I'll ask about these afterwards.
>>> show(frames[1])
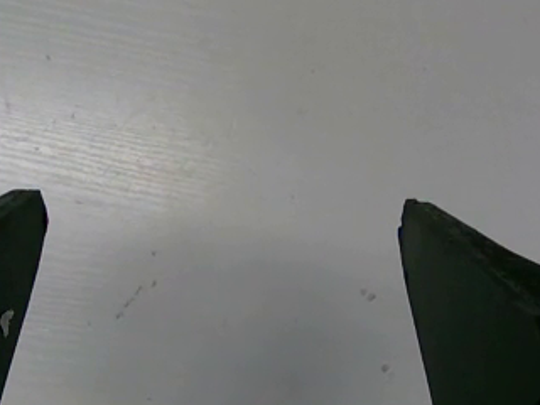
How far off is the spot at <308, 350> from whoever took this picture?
14.4 in.

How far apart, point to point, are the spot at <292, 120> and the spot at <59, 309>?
6.3 in.

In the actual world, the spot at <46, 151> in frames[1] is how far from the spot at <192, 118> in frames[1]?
3.1 in.

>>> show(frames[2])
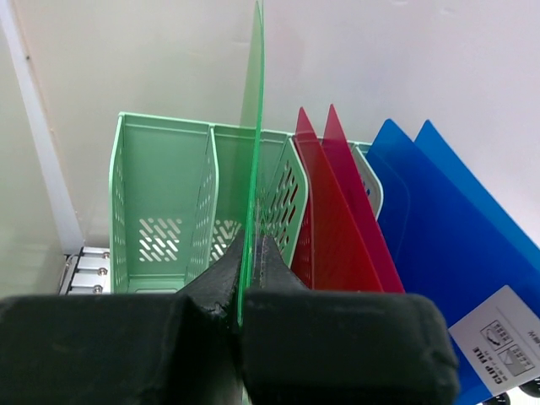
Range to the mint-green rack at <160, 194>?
14.3 in.

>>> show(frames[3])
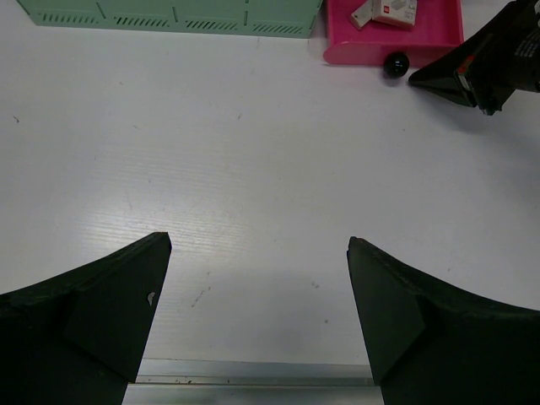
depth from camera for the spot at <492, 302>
3.0 in.

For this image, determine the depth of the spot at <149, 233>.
14.0 in.

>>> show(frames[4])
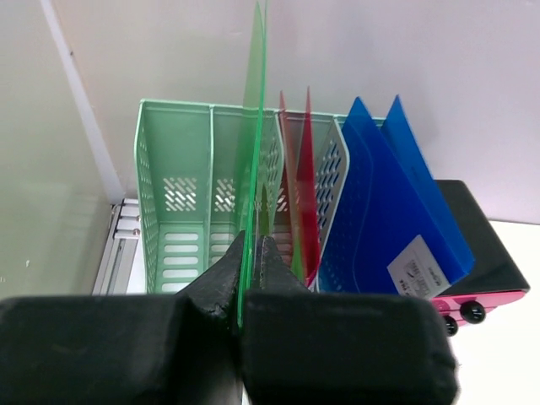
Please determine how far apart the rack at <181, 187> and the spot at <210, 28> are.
8.9 in.

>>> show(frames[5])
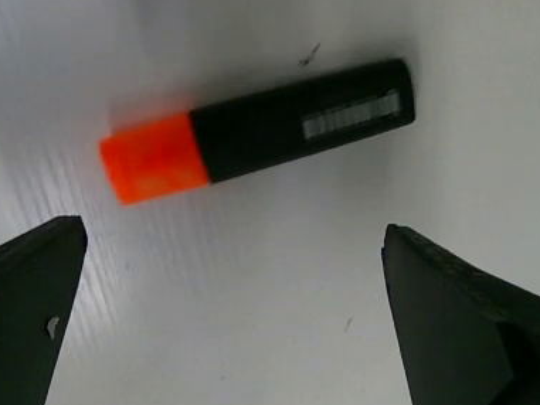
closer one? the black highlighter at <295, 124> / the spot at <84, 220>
The black highlighter at <295, 124>.

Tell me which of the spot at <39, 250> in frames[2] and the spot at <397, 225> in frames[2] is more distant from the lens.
The spot at <39, 250> in frames[2].

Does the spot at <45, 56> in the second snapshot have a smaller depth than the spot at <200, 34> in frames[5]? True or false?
False.

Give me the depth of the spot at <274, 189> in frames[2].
14.7 in.

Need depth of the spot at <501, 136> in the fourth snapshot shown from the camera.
22.0 in.

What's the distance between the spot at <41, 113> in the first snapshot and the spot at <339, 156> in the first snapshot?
6.5 in.

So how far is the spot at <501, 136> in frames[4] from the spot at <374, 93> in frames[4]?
10.1 in.

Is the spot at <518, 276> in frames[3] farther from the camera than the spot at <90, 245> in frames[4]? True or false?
False.

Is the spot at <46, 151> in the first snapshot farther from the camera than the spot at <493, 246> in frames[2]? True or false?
True.

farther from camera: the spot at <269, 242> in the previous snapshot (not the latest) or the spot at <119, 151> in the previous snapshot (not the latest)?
The spot at <119, 151> in the previous snapshot (not the latest).

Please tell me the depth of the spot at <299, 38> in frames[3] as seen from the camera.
16.3 in.

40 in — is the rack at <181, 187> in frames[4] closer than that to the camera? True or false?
True.

